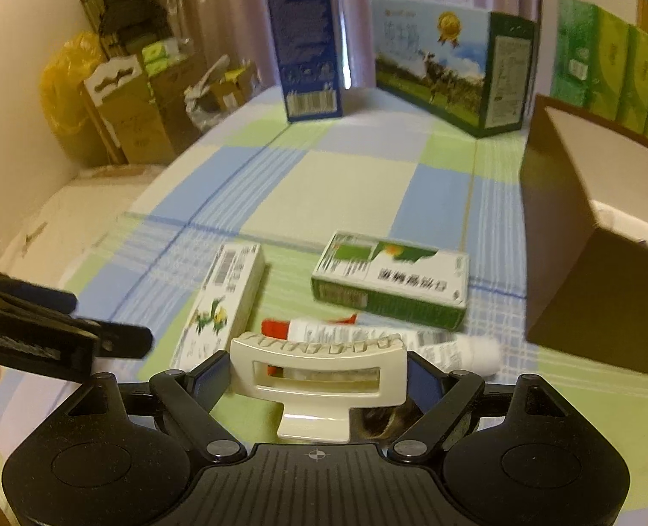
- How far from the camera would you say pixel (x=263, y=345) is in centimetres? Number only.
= 12.8
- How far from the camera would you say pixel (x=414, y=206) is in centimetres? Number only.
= 31.5
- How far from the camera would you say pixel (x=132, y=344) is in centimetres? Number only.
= 13.9
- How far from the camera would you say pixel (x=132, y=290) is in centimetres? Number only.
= 27.6
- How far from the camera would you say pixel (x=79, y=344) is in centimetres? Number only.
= 8.4
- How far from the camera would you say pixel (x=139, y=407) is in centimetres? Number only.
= 7.6
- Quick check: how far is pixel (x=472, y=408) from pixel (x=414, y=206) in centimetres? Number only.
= 26.5
